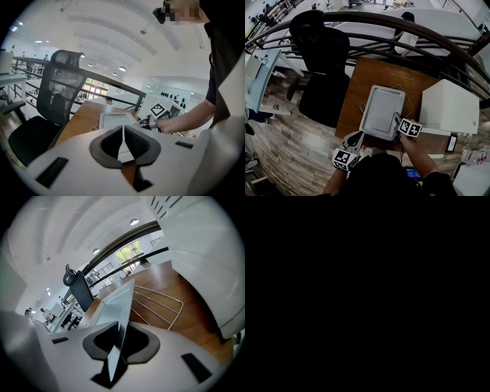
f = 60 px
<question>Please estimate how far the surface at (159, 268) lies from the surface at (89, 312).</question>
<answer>Approximately 488 millimetres.</answer>
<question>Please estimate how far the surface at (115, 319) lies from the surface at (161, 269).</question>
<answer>Approximately 302 millimetres.</answer>
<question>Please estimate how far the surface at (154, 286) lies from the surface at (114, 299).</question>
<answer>Approximately 162 millimetres.</answer>
